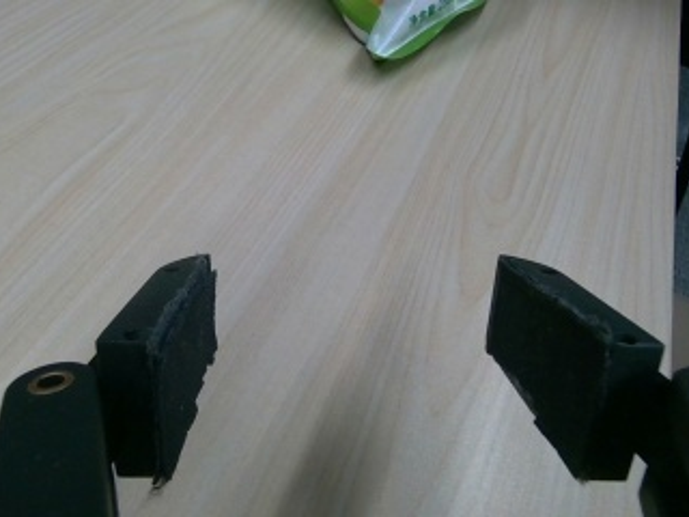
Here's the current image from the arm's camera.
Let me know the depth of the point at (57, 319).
Looks like 14.4 centimeters.

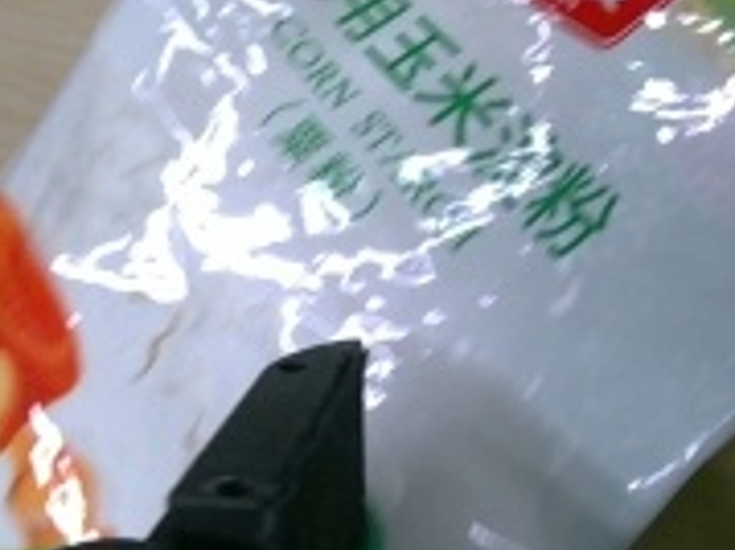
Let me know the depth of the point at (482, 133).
Looks like 11.5 centimeters.

